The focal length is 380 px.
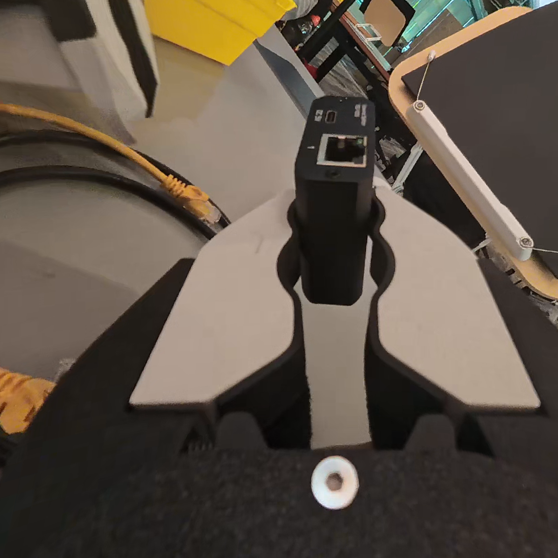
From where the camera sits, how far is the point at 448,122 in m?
0.38

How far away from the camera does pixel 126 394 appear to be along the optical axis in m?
0.07

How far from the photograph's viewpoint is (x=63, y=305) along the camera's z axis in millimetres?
172

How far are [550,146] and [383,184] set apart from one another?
0.821ft

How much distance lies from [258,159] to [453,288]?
11.74 inches

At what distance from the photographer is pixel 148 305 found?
0.288 ft

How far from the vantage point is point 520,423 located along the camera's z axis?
0.193ft

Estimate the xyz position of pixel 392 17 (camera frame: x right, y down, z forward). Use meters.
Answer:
(0.790, -1.839, 2.276)

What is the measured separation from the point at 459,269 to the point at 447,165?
13.96 inches

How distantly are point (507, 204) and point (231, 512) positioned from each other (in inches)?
15.98

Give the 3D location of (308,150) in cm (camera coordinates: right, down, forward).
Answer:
(0.9, -3.7, 10.0)

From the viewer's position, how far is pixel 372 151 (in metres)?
0.10

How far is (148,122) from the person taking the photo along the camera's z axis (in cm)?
27.2

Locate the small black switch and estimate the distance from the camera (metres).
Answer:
(336, 187), 0.091 metres

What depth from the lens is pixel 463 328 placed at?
0.07 m
